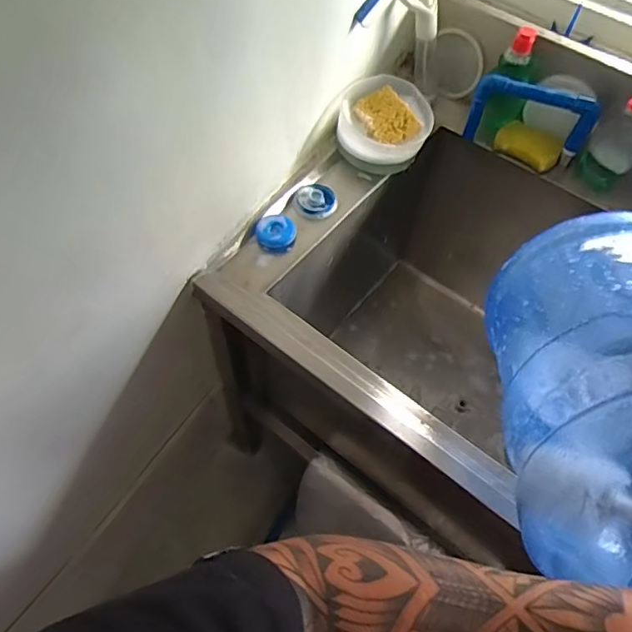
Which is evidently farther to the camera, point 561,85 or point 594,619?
point 561,85

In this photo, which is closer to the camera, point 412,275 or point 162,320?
point 162,320

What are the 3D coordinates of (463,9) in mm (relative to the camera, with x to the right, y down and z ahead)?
(227, -474, 810)

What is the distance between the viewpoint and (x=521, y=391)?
20.47 inches

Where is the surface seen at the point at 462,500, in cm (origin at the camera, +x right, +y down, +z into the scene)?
(24.6, 31.0, 88.0)

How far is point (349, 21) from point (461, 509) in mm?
767

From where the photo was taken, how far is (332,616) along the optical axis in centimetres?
32.7

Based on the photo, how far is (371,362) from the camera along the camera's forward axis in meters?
1.053

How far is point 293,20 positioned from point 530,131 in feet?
1.409

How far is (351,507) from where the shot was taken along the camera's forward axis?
91.8 cm

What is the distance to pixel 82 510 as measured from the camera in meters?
0.736

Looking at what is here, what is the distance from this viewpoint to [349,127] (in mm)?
789

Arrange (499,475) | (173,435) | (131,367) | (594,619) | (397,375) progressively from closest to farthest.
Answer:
1. (594,619)
2. (499,475)
3. (131,367)
4. (173,435)
5. (397,375)

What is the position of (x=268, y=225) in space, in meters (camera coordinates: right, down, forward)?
(-0.066, -0.126, 0.720)

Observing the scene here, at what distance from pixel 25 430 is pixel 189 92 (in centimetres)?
37.7

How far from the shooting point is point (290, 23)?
22.81 inches

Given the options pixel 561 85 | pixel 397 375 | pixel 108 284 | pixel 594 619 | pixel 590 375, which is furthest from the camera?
pixel 397 375

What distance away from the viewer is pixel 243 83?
55.9cm

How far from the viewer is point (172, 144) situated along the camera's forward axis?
496 millimetres

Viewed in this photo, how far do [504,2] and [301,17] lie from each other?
436 millimetres

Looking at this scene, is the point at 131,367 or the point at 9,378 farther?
the point at 131,367

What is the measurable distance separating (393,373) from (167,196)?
63.7 centimetres

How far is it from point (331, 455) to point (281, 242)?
430mm
